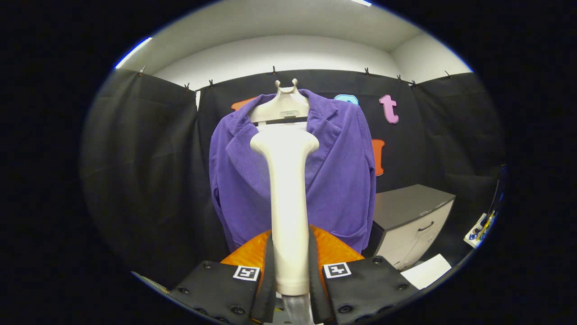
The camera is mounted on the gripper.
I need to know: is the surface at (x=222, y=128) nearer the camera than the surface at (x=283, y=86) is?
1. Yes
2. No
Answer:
1. Yes
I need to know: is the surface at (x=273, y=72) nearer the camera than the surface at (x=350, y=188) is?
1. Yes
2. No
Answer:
2. No
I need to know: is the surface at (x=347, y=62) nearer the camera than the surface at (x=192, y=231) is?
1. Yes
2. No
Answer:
2. No
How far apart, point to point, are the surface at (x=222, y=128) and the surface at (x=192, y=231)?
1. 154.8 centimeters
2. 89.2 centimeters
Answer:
2. 89.2 centimeters
